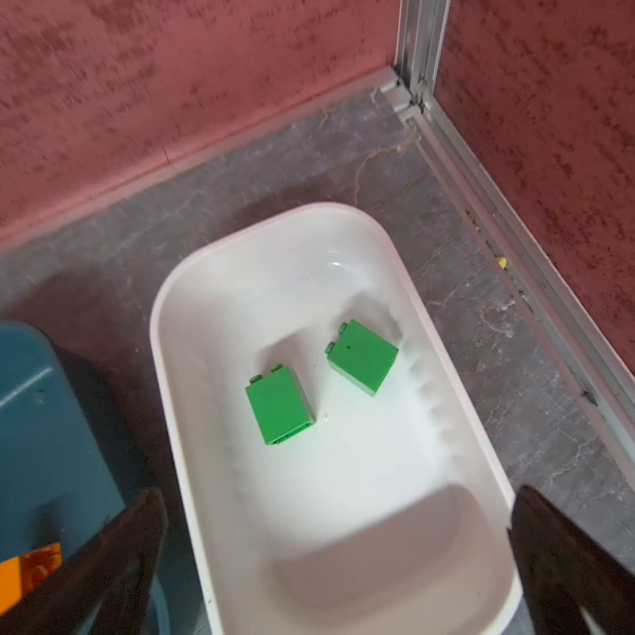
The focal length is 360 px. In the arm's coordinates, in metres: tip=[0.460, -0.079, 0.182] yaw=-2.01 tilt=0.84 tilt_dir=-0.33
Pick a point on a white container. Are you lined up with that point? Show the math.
White container: pixel (347, 525)
Spot straight below the gripper: (356, 476)
Offset right in the picture ≈ -0.007 m
Offset up in the picture ≈ -0.028 m
Picture right, in the arm's axes = (cos(yaw), sin(yaw)) = (cos(-2.01), sin(-2.01)) = (-0.425, -0.905)
Picture up, in the arm's axes = (-sin(yaw), cos(yaw)) = (0.905, -0.425)
Move = offset right * picture right + offset up * picture up = -0.007 * (-0.425, -0.905) + (-0.028) * (0.905, -0.425) = (-0.022, 0.018) m
Goal = tip + move = (0.460, -0.079) + (-0.022, 0.018) = (0.438, -0.061) m
Length of the move = sqrt((-0.022)^2 + 0.018^2) = 0.028 m
Lined up (within 0.02 m)? 0.028 >= 0.02, so no
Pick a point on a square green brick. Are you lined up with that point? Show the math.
Square green brick: pixel (361, 355)
Spot straight below the gripper: (356, 476)
Offset right in the picture ≈ 0.007 m
Offset up in the picture ≈ 0.072 m
Picture right, in the arm's axes = (cos(yaw), sin(yaw)) = (cos(-2.01), sin(-2.01)) = (-0.425, -0.905)
Picture up, in the arm's axes = (-sin(yaw), cos(yaw)) = (0.905, -0.425)
Move = offset right * picture right + offset up * picture up = 0.007 * (-0.425, -0.905) + 0.072 * (0.905, -0.425) = (0.062, -0.037) m
Goal = tip + move = (0.460, -0.079) + (0.062, -0.037) = (0.522, -0.116) m
Length of the move = sqrt(0.062^2 + (-0.037)^2) = 0.072 m
Lined up (within 0.02 m)? 0.072 >= 0.02, so no
